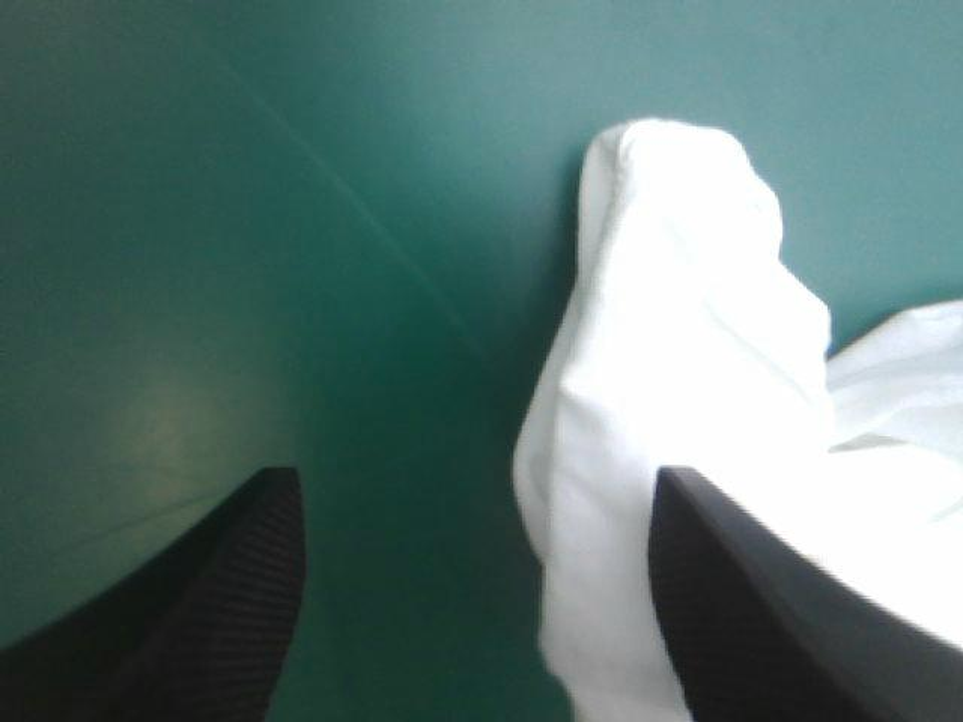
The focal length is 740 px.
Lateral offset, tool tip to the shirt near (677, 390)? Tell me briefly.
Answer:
3.7 cm right to line up with the shirt near (677, 390).
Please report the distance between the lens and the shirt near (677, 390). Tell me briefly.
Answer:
13.9 cm.
